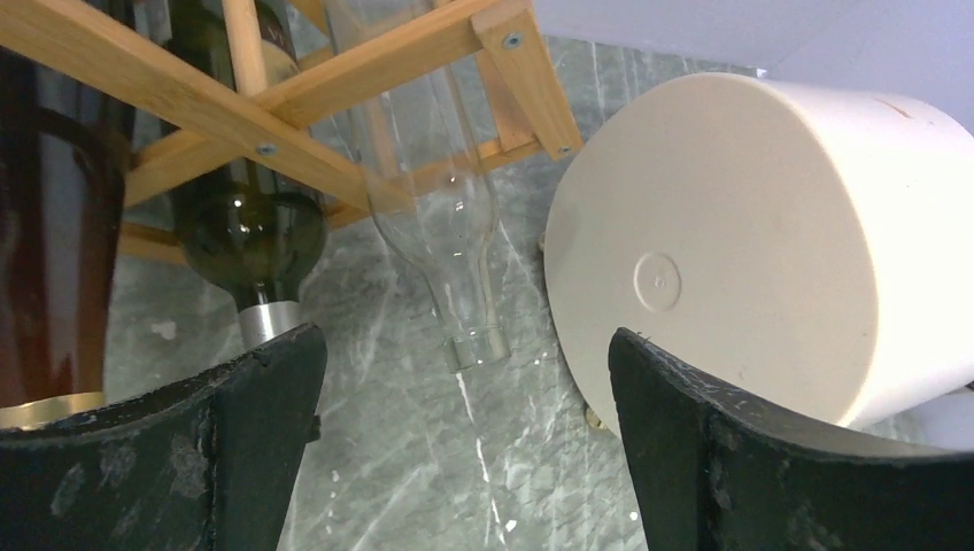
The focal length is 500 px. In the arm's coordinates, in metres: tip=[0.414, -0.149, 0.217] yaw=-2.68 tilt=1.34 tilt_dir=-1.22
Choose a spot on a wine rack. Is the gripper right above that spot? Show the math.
Wine rack: pixel (248, 123)
Going straight down, the gripper lands at: (336, 422)
Gap right in the image: about -0.075 m
Gap up in the image: about 0.080 m
Image right, in the arm's axes = (cos(yaw), sin(yaw)) = (cos(-2.68), sin(-2.68)) = (-0.895, -0.445)
Image up, in the arm's axes = (-sin(yaw), cos(yaw)) = (0.445, -0.895)
Move = gap right * image right + gap up * image up = -0.075 * (-0.895, -0.445) + 0.080 * (0.445, -0.895) = (0.103, -0.038) m
Target = tip + move = (0.414, -0.149) + (0.103, -0.038) = (0.517, -0.187) m
Length of the move = sqrt(0.103^2 + (-0.038)^2) = 0.110 m
Lined up (within 0.02 m)? 0.110 >= 0.02, so no
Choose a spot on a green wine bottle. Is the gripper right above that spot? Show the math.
Green wine bottle: pixel (248, 218)
Going straight down, the gripper lands at: (336, 422)
Gap right in the image: about -0.071 m
Gap up in the image: about 0.077 m
Image right, in the arm's axes = (cos(yaw), sin(yaw)) = (cos(-2.68), sin(-2.68)) = (-0.895, -0.445)
Image up, in the arm's axes = (-sin(yaw), cos(yaw)) = (0.445, -0.895)
Move = gap right * image right + gap up * image up = -0.071 * (-0.895, -0.445) + 0.077 * (0.445, -0.895) = (0.098, -0.037) m
Target = tip + move = (0.414, -0.149) + (0.098, -0.037) = (0.512, -0.186) m
Length of the move = sqrt(0.098^2 + (-0.037)^2) = 0.105 m
Lined up (within 0.02 m)? 0.105 >= 0.02, so no
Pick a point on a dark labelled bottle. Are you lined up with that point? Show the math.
Dark labelled bottle: pixel (66, 123)
Going straight down, the gripper lands at: (336, 422)
Gap right in the image: about -0.130 m
Gap up in the image: about 0.070 m
Image right, in the arm's axes = (cos(yaw), sin(yaw)) = (cos(-2.68), sin(-2.68)) = (-0.895, -0.445)
Image up, in the arm's axes = (-sin(yaw), cos(yaw)) = (0.445, -0.895)
Move = gap right * image right + gap up * image up = -0.130 * (-0.895, -0.445) + 0.070 * (0.445, -0.895) = (0.148, -0.005) m
Target = tip + move = (0.414, -0.149) + (0.148, -0.005) = (0.562, -0.154) m
Length of the move = sqrt(0.148^2 + (-0.005)^2) = 0.148 m
Lined up (within 0.02 m)? 0.148 >= 0.02, so no
